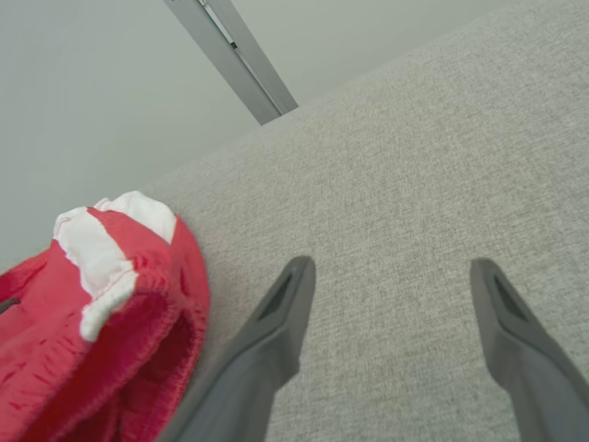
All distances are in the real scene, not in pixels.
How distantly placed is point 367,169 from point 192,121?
0.555 m

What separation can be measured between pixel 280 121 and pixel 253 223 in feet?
0.480

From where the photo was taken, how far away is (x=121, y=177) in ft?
2.606

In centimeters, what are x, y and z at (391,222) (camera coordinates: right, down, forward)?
(4.3, 0.0, 17.1)

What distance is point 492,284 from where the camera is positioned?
8.6cm

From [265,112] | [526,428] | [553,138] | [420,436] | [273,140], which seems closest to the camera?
[526,428]

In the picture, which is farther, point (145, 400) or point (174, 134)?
point (174, 134)

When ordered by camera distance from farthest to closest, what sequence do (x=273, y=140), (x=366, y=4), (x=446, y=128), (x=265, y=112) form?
(x=265, y=112), (x=366, y=4), (x=273, y=140), (x=446, y=128)

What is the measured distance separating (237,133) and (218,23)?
6.75 inches

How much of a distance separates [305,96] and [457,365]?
0.597 metres

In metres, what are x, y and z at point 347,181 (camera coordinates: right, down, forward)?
(0.028, -0.021, 0.211)

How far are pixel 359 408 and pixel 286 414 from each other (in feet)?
0.094

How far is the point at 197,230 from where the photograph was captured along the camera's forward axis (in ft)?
0.879

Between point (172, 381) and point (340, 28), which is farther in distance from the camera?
point (340, 28)

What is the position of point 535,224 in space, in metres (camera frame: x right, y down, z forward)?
(0.086, 0.001, 0.128)

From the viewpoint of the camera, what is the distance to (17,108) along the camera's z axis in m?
0.727

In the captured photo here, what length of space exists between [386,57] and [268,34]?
17.6cm

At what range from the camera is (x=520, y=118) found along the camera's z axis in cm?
16.9

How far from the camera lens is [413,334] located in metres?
0.129

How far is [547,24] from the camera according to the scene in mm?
218

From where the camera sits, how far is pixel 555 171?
5.43 inches

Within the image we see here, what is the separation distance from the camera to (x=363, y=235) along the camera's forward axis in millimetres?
175

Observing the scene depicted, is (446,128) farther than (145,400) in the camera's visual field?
Yes
